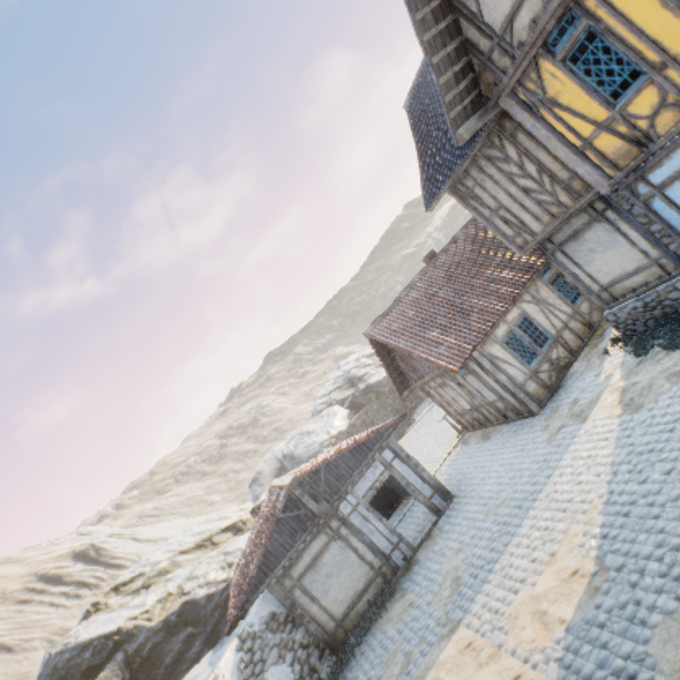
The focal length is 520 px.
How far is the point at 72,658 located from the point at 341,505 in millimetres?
16700

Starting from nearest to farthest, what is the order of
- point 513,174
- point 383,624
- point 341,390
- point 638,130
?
point 638,130
point 513,174
point 383,624
point 341,390

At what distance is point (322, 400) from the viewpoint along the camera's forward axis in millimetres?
48607

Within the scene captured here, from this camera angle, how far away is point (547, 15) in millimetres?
8347

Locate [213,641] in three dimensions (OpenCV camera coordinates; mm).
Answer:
(-5564, 13485, 25021)

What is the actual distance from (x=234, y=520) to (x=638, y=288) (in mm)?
27412

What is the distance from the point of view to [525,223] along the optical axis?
13.8 metres

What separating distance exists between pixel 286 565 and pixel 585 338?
40.2 ft

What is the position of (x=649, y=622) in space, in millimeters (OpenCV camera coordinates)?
(4362, 3927, 7248)

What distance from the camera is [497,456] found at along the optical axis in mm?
17023

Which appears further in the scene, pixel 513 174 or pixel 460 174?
pixel 460 174

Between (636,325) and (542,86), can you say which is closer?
(542,86)

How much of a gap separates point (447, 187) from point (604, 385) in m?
7.06

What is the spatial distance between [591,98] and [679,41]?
1.75 metres

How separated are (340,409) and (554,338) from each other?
2602 cm

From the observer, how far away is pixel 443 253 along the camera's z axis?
2070 centimetres

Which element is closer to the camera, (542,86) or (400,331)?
(542,86)

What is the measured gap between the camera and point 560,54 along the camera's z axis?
8.75 metres

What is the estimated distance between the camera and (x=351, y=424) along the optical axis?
37.3 m

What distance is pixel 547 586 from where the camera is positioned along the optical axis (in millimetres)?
9839

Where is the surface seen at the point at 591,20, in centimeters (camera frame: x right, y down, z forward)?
(419, -532, 796)

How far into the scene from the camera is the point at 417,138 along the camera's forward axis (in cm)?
1595

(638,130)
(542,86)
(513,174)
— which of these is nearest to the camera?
(638,130)
